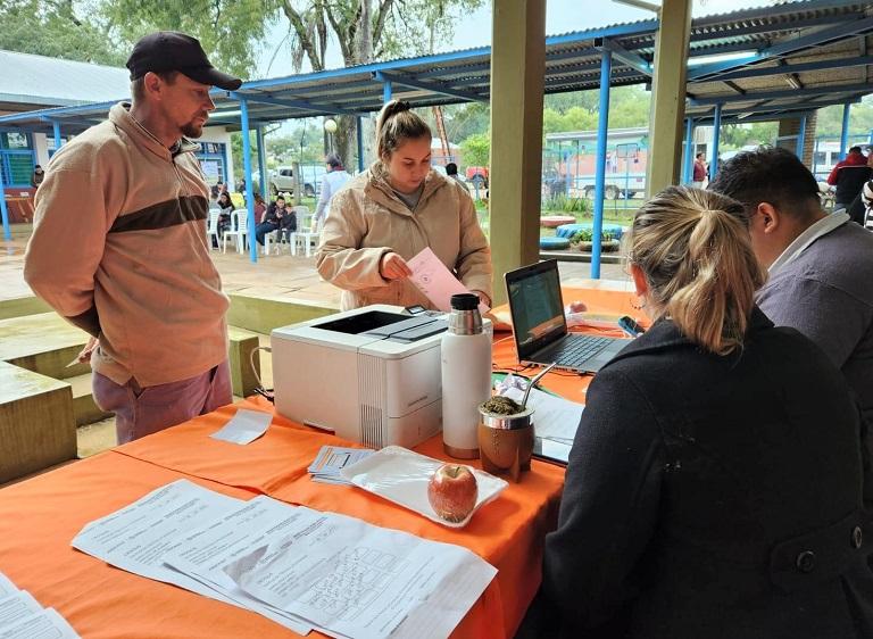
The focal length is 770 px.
1. Looking at this photo, would you say the white printer @ (362,373) is nearer to the camera than the man wearing black cap @ (140,243)? Answer yes or no.
Yes
2. If I'm looking through this camera, how far away is the black baseball cap @ (176,59)?
5.3 ft
3. Which lies at a shorter distance from the camera: the printed document @ (363,579) or the open laptop @ (551,323)?
The printed document
4. How far away from the viewer does point (639,509) sit?
3.3 ft
